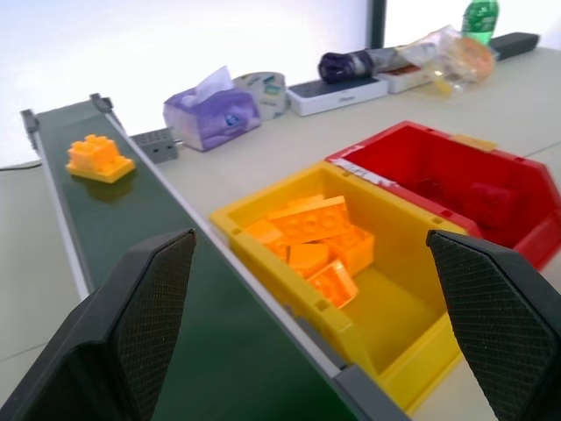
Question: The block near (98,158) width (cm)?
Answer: 4.3 cm

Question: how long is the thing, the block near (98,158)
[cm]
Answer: 6.2 cm

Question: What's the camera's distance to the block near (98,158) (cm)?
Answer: 32.2 cm

